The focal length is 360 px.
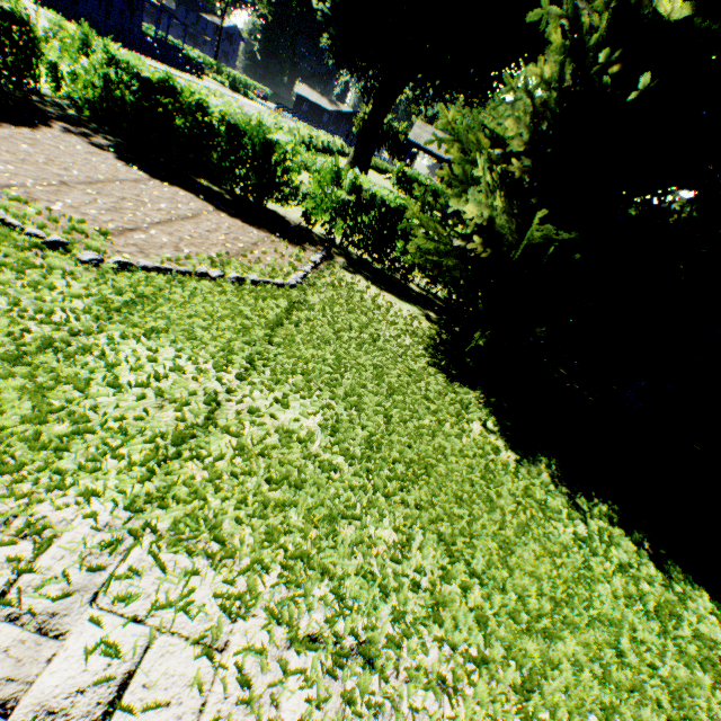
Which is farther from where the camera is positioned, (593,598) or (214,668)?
(593,598)

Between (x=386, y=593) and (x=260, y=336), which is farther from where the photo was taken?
(x=260, y=336)

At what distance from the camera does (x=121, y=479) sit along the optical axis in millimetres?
2473

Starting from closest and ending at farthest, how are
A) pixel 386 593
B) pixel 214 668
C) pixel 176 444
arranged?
pixel 214 668, pixel 386 593, pixel 176 444

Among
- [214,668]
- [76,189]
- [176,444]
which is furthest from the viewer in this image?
[76,189]

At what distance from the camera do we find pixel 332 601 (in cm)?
246

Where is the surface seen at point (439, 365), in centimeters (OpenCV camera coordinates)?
(137, 9, 624)

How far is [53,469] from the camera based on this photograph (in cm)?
234

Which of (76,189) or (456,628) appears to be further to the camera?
(76,189)

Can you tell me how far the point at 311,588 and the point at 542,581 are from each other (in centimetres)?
224

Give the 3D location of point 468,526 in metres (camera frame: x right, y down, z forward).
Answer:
(1.06, 1.64, 3.55)

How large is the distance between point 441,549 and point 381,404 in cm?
177

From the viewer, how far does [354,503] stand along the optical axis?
10.2ft

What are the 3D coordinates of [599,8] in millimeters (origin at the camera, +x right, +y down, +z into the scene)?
(3388, -4982, 5102)

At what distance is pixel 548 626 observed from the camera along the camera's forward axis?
9.71ft

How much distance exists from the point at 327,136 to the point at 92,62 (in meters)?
28.6

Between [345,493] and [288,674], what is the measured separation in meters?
1.37

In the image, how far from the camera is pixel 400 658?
7.73ft

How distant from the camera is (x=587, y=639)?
3008 millimetres

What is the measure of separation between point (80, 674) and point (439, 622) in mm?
2151

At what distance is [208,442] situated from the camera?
9.83 feet

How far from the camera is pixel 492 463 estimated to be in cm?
460

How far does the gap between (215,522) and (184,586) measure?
0.42 m
